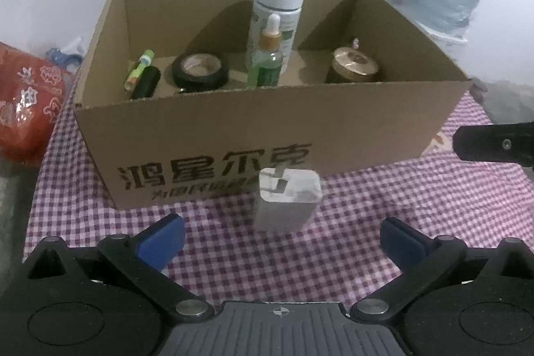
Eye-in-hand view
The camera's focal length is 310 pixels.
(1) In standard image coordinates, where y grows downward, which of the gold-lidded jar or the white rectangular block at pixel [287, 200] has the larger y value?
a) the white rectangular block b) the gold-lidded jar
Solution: a
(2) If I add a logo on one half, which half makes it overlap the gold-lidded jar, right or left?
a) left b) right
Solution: b
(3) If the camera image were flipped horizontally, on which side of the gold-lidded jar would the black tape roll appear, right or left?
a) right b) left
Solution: a
